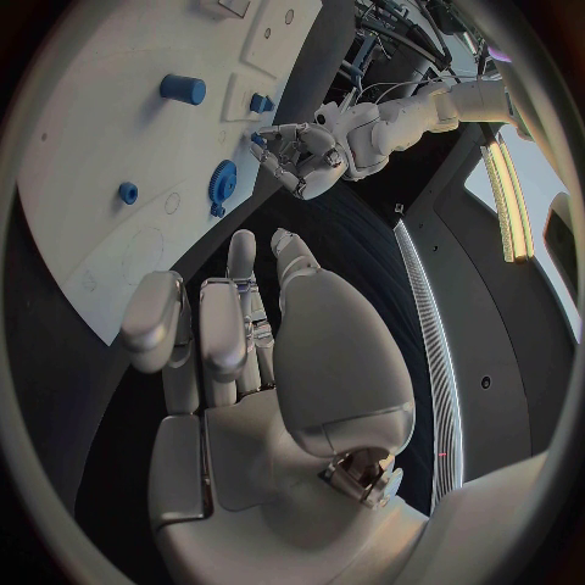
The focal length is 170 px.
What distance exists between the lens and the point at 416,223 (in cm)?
228.1

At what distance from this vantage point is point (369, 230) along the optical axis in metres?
2.00

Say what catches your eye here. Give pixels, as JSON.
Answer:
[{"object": "long lit strip lamp", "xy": [507, 183]}, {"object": "curved pale rail", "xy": [434, 367]}]

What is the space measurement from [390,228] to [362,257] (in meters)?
1.97

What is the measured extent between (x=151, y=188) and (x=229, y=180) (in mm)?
133

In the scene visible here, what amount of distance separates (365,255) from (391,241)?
1.31m

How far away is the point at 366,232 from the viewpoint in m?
1.90

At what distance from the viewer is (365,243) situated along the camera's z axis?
67.27 inches

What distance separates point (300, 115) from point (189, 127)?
0.41m

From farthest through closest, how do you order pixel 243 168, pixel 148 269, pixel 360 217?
pixel 360 217 > pixel 243 168 > pixel 148 269

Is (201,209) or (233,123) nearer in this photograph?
(233,123)

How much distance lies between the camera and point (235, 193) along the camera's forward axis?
1.021 feet

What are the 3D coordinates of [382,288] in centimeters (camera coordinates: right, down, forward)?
(90.8, -2.8, 143.5)

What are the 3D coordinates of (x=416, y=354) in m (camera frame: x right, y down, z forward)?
(1.215, 0.473, 1.235)

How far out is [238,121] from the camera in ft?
0.61

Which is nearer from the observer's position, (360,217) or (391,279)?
(391,279)

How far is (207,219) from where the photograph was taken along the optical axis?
0.26m

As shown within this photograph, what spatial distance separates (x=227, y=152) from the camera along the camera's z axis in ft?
0.69
